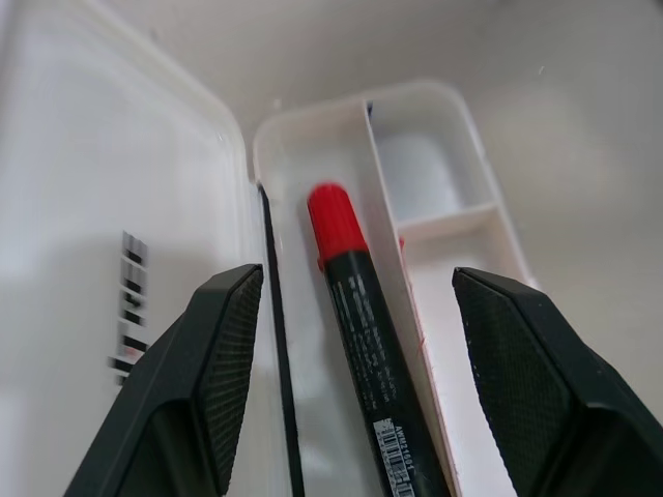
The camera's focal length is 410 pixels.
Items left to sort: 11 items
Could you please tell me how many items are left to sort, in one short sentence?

There are 11 items left to sort.

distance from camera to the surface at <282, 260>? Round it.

About 0.16 m.

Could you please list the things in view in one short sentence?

I can see two black gripper fingers, a black marker with a red cap, a white divided tray, and a strip with black and white markings on a white surface.

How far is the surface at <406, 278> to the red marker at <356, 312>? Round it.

About 0.02 m.

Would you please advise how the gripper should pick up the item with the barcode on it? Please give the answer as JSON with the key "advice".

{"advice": "Close the fingers gently across the barrel, avoid pulling on the cap, and lift straight up so as not to catch the tray's dividers."}

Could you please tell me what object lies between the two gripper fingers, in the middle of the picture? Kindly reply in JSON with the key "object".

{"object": "marker"}

